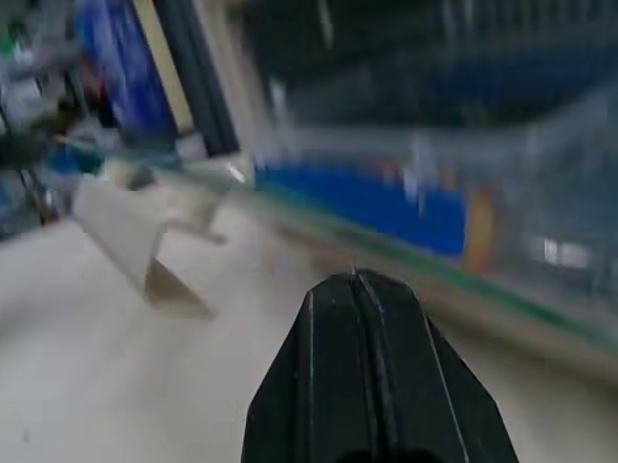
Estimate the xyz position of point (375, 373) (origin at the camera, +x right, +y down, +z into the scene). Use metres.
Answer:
(0.008, 0.018, 0.064)

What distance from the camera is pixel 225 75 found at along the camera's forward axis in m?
0.368

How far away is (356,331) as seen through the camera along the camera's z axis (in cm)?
7.1

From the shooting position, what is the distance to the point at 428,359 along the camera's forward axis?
0.067 metres

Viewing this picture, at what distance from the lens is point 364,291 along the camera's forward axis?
8.0cm

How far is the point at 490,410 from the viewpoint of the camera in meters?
0.063

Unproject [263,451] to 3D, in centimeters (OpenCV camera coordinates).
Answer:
(-0.5, 2.5, 5.9)

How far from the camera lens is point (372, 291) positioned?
80 millimetres

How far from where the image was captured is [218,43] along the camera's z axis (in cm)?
36.0

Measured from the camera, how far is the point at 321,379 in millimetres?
63

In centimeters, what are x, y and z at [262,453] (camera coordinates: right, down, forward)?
(-0.5, 2.5, 5.9)

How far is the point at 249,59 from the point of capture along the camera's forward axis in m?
0.361
